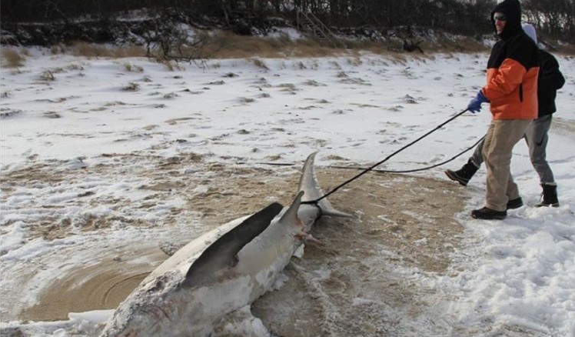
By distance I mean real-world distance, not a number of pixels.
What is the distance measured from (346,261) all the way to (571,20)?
44943mm

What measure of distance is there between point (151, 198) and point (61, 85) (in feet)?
25.9

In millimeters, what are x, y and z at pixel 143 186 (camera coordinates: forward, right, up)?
(4797, -1339, -168)

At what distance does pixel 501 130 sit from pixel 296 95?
23.4 ft

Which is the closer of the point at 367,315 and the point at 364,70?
the point at 367,315

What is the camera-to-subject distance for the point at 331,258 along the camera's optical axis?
3504mm

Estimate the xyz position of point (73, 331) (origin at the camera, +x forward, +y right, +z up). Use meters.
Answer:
(2.59, -1.07, -0.82)

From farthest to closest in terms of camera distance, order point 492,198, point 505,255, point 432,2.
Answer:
point 432,2 → point 492,198 → point 505,255

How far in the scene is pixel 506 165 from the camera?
4.11 metres

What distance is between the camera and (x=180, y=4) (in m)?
25.2

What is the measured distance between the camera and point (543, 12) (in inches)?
1642

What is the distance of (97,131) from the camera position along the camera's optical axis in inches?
281

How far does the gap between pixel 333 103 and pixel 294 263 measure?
715 cm

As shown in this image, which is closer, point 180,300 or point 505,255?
point 180,300

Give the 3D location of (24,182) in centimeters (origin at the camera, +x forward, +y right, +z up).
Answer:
(485, -247, -13)

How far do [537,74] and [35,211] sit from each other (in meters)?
4.06

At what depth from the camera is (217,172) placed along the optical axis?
5313 millimetres

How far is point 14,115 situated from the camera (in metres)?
8.05

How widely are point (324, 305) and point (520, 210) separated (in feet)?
7.76

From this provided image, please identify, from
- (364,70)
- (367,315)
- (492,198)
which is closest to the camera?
(367,315)

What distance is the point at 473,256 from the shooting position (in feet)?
11.6

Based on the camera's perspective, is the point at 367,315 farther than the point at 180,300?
Yes

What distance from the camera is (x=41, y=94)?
33.1 feet
